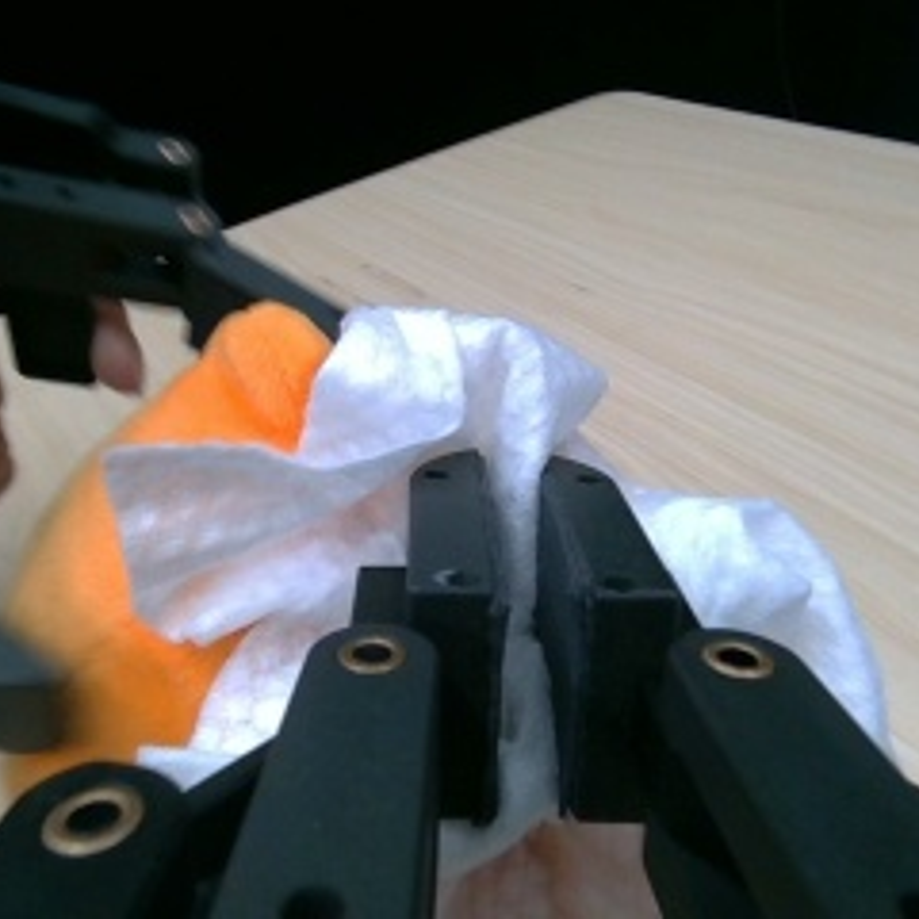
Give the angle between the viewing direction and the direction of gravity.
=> Approximately 52°.
